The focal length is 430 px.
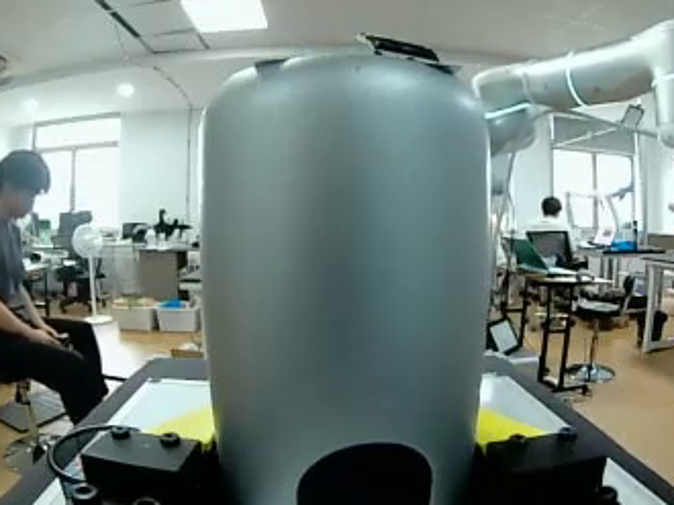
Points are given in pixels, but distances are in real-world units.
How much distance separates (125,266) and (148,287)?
1038mm

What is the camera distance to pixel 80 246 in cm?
385.5

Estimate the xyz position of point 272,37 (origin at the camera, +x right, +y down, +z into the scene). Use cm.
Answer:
(-58.6, -191.9, 350.6)

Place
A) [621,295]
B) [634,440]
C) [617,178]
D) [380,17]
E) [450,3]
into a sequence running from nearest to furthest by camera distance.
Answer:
[634,440] < [621,295] < [450,3] < [380,17] < [617,178]

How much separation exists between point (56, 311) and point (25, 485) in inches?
184.68

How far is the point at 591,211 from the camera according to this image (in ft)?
15.946

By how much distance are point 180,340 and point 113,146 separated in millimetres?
3305

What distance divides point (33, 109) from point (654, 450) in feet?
21.939

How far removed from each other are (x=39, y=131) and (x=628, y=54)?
682.2 centimetres

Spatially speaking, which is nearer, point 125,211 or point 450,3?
point 450,3

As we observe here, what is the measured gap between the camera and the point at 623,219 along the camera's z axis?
4.296 metres

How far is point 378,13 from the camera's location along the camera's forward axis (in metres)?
3.028

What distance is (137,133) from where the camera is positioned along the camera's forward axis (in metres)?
5.128

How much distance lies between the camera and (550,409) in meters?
0.521

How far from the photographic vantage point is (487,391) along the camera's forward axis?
606 millimetres

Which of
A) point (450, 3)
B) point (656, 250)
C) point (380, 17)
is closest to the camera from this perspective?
point (450, 3)

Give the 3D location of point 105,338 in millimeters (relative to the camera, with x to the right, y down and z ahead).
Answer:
(-2011, 743, 3313)

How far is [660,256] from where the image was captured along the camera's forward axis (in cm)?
288.9

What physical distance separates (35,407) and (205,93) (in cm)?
397.0

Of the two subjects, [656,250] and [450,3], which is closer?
[450,3]

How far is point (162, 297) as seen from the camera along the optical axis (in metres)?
3.891

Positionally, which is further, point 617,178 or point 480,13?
point 617,178

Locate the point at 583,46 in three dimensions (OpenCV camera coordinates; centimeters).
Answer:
(224.0, -189.3, 315.9)
